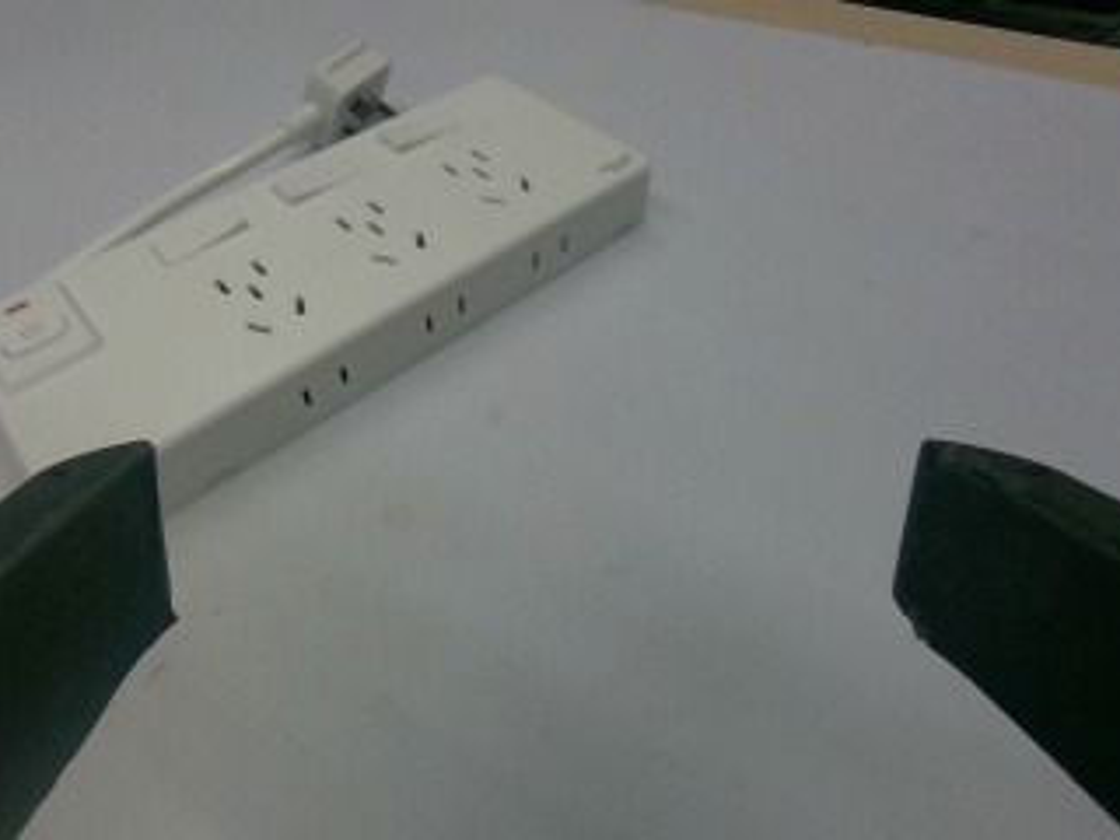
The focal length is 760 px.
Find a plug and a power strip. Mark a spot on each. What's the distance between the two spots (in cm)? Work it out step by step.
Plug: pixel (348, 82), depth ~ 28.7 cm
Power strip: pixel (229, 323), depth ~ 21.7 cm
Gap across the image ~ 10.3 cm
Depth gap = 28.7 - 21.7 = 7.0 cm
Total distance = sqrt(gap across the image**2 + depth gap**2) = sqrt(10.3**2 + 7.0**2) = 12.5 cm
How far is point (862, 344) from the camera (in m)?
0.233
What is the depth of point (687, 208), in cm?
28.0
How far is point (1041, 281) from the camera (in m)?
0.246
